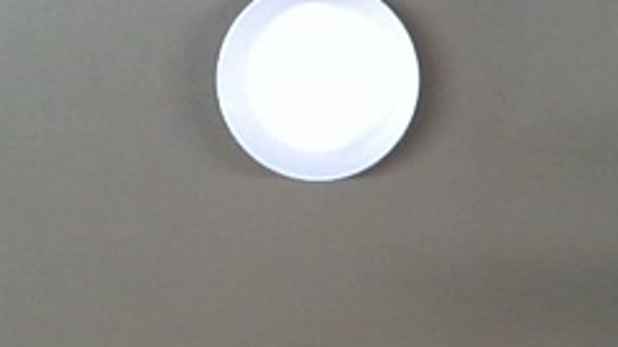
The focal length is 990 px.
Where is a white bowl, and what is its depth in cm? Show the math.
Location: (317, 82)
Edges: (215, 80), (420, 80)
Size in the image = 420 - 215 = 205 px
Real size ≈ 12.5 cm
Depth = focal length * real size / size in the image = 990 * 12.5 / 205 = 60.4 cm
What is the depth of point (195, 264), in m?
0.65
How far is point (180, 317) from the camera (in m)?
0.66
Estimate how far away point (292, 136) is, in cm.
62.9
